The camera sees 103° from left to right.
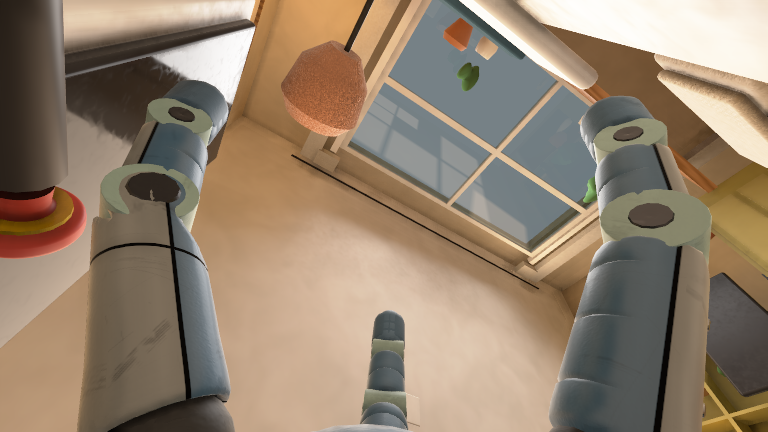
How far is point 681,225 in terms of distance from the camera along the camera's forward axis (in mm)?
60

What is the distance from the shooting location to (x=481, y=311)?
129.83 inches

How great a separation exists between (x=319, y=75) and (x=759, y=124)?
164.1 cm

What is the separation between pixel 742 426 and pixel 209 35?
4318mm

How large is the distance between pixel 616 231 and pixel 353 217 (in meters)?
3.183

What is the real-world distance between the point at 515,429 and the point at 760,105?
2504 millimetres

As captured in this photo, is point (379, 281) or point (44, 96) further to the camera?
point (379, 281)

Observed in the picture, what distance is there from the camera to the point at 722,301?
8.708 ft

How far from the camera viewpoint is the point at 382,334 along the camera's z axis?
0.545ft

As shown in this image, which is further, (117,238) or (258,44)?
(258,44)

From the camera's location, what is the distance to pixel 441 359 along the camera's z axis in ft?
8.343

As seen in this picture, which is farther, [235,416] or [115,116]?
[235,416]

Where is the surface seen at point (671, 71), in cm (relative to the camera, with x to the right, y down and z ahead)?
(133.8, -67.2, 144.0)

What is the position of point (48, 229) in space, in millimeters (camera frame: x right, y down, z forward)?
(-133, 5, 123)

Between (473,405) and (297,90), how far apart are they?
2.553 metres

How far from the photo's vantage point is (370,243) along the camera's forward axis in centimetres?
308.3

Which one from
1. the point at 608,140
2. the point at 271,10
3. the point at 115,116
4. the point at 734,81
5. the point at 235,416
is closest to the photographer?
the point at 608,140

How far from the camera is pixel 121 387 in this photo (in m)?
0.044

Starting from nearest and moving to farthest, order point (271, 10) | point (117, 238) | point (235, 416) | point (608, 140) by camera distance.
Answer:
point (117, 238), point (608, 140), point (235, 416), point (271, 10)

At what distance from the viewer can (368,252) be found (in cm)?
297.3

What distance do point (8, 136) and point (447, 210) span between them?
401.1 cm

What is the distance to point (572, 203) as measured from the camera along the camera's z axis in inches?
141.57

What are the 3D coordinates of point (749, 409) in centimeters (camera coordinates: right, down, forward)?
(289.5, 153.3, 245.1)
